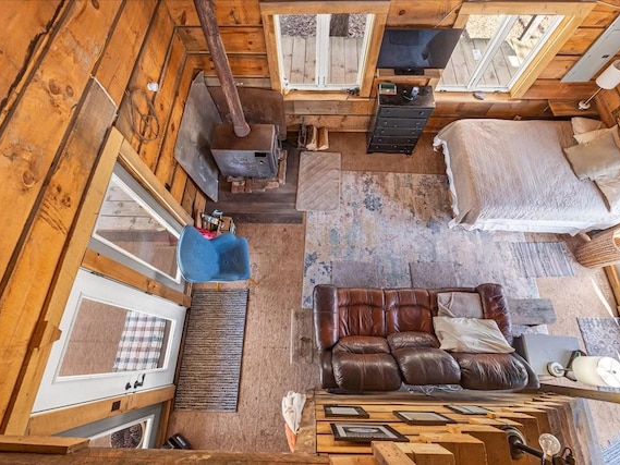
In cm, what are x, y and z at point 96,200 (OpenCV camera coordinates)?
(-128, -19, 173)

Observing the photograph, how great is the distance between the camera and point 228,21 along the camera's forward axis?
270cm

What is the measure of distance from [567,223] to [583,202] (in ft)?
0.85

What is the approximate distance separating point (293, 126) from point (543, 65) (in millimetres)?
2819

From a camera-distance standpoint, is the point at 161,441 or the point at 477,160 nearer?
the point at 161,441

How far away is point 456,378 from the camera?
87.8 inches

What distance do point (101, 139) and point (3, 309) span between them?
107 centimetres

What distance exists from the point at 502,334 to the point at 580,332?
1.17 m

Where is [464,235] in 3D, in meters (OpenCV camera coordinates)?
(1.83, 0.04, 3.38)

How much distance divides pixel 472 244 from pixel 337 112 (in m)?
2.27

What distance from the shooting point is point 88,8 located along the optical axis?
1743mm

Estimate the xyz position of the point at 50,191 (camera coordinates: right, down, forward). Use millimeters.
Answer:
(-1313, -211, 1467)

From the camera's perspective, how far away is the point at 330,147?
153 inches

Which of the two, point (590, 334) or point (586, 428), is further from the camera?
point (590, 334)

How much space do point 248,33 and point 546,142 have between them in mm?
3392

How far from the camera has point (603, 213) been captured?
284 cm

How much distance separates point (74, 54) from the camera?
163 cm

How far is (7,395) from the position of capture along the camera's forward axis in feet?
4.14

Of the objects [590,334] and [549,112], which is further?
[549,112]

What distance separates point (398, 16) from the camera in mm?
2639

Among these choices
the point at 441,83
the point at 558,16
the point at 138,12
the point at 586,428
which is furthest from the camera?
the point at 441,83

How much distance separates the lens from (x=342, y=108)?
3.52 m

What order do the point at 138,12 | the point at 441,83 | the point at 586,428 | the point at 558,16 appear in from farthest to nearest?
the point at 441,83 > the point at 558,16 > the point at 138,12 > the point at 586,428
